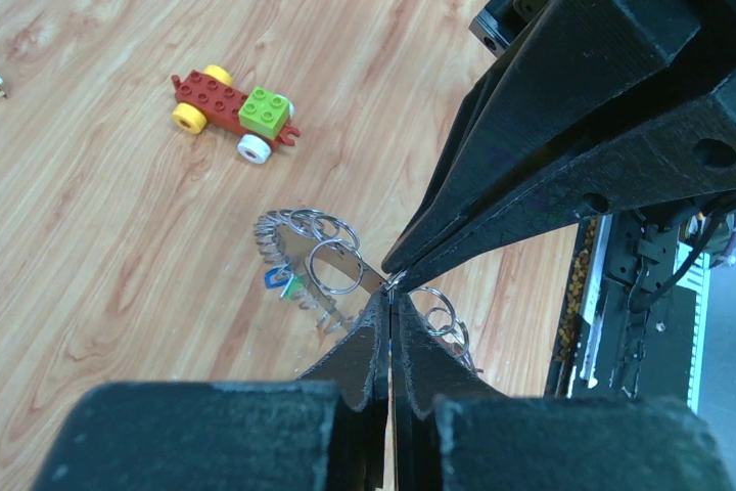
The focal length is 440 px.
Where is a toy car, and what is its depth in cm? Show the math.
Pixel: (253, 115)
Opposite edges: (172, 84), (294, 142)
Span in pixels = √((294 − 172)² + (142 − 84)²) = 135 px
True span ≈ 12.1 cm
Distance from the camera = focal length × true span / span in pixels = 440 × 12.1 / 135 = 39.4 cm
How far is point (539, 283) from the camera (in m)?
0.425
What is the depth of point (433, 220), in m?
0.140
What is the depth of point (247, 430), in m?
0.032
